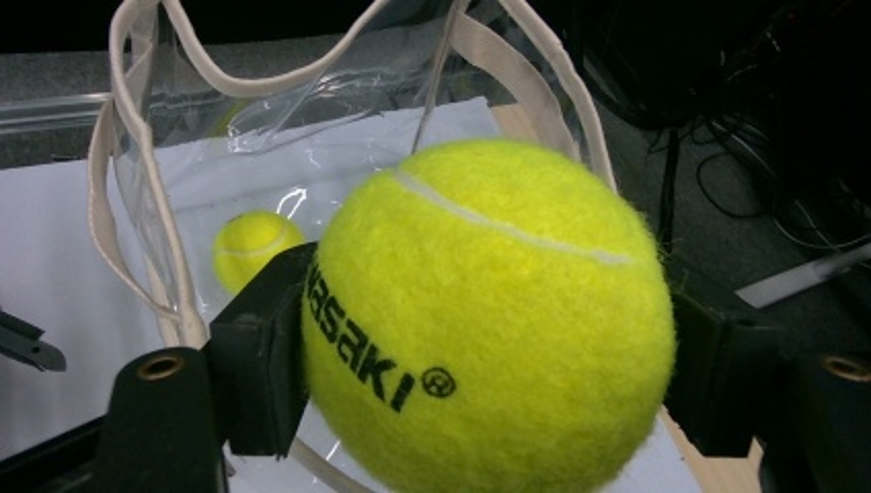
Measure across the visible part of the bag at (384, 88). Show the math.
True size ~ 23.4 cm
Endpoints: (90, 200), (547, 26)
Size in pixels = sqrt((547 - 90)**2 + (200 - 26)**2) = 489 px
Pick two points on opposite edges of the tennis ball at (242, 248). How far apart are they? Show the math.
True size ~ 5.8 cm
Endpoints: (213, 271), (282, 218)
Size in pixels = sqrt((282 - 213)**2 + (271 - 218)**2) = 87 px
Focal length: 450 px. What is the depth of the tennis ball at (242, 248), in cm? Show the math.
Depth = focal length * true size / size in pixels = 450 * 5.8 / 87 = 30.0 cm
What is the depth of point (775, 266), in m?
1.362
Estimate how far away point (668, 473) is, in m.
0.357
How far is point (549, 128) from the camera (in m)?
0.270
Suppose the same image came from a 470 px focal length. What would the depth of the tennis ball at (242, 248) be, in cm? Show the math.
Depth = focal length * true size / size in pixels = 470 * 5.8 / 87 = 31.3 cm
